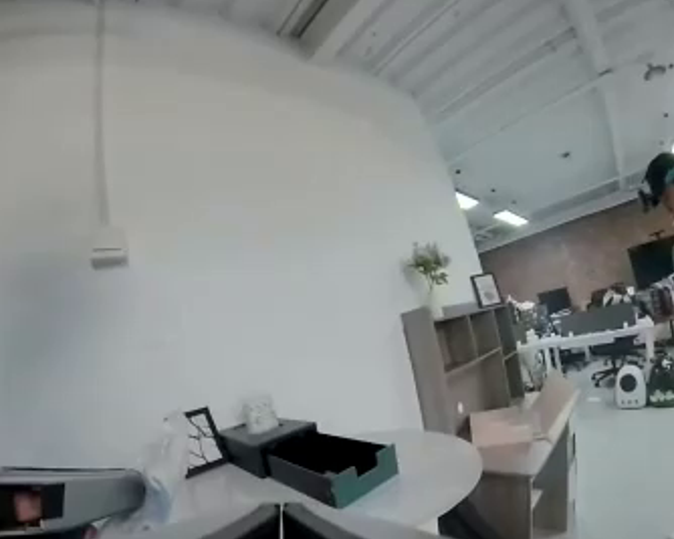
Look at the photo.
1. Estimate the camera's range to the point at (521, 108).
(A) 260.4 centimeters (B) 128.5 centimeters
(A) 260.4 centimeters
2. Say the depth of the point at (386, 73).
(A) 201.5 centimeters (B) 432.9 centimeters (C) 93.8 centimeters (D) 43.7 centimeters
(A) 201.5 centimeters
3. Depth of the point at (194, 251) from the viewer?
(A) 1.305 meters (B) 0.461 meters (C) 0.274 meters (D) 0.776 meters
(D) 0.776 meters
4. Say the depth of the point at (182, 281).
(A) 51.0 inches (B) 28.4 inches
(B) 28.4 inches
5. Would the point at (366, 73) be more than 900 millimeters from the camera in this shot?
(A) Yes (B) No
(A) Yes
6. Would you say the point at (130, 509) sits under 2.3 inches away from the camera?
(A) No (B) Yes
(A) No
